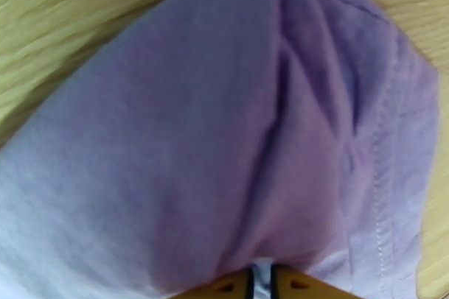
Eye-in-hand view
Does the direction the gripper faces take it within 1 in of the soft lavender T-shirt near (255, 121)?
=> no
